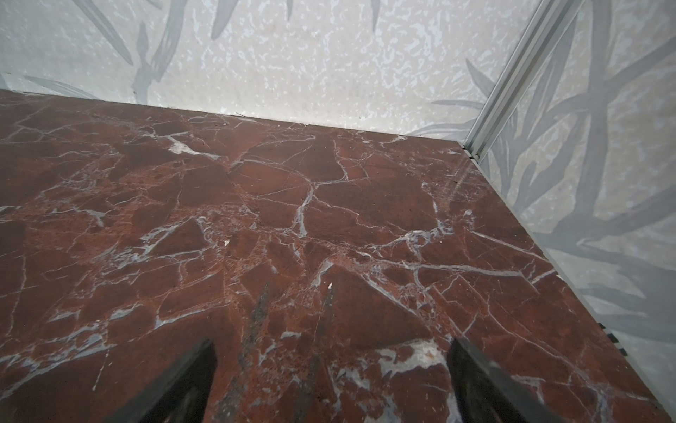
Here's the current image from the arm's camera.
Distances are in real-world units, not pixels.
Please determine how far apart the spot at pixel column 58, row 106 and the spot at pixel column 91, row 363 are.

0.372m.

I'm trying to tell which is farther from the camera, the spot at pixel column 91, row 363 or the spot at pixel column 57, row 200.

The spot at pixel column 57, row 200.

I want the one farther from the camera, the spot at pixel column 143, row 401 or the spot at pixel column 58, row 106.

The spot at pixel column 58, row 106.

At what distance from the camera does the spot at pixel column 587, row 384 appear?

0.181m.

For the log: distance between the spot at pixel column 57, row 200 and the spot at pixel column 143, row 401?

0.272m.

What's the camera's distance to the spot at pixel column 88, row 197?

0.234m.

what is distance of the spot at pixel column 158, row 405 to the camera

0.064m.

